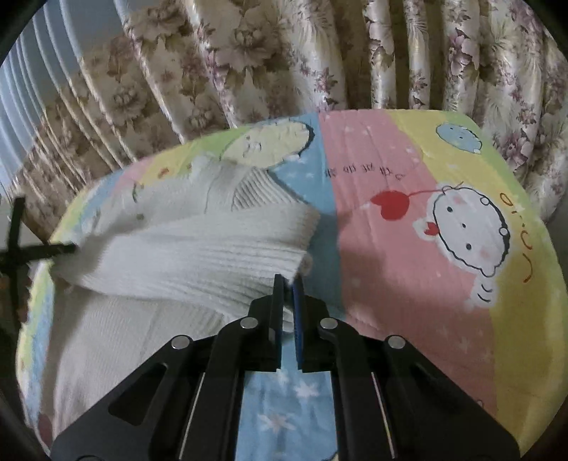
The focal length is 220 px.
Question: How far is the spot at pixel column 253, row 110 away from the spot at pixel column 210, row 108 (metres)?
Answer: 0.189

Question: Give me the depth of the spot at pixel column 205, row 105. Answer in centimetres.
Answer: 56.5

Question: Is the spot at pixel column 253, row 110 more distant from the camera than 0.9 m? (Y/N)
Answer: N

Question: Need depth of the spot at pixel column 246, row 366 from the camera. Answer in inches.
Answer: 2.4

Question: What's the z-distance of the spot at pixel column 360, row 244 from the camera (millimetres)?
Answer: 168

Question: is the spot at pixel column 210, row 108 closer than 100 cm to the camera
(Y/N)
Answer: Y

